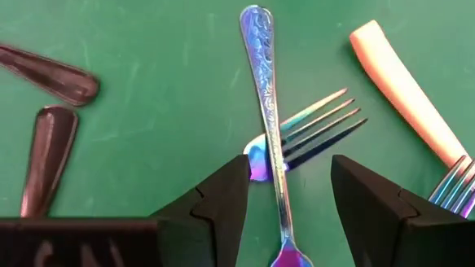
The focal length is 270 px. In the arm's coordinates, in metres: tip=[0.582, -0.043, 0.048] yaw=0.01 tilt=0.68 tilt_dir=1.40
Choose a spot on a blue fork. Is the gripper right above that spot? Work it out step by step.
Blue fork: pixel (266, 96)
Where the gripper would land: (270, 175)
Offset right in the picture ≈ -0.003 m
Offset up in the picture ≈ 0.044 m
Picture right, in the arm's axes = (cos(yaw), sin(yaw)) = (cos(0.01), sin(0.01)) = (1.000, 0.010)
Picture up, in the arm's axes = (-sin(yaw), cos(yaw)) = (-0.010, 1.000)
Move = offset right × picture right + offset up × picture up = -0.003 × (1.000, 0.010) + 0.044 × (-0.010, 1.000) = (-0.003, 0.044) m
Target = tip + move = (0.582, -0.043) + (-0.003, 0.044) = (0.579, 0.001) m
Distance to move = √((-0.003)² + 0.044²) = 0.044 m
Lined up (within 0.02 m)? 0.044 ≥ 0.02, so no
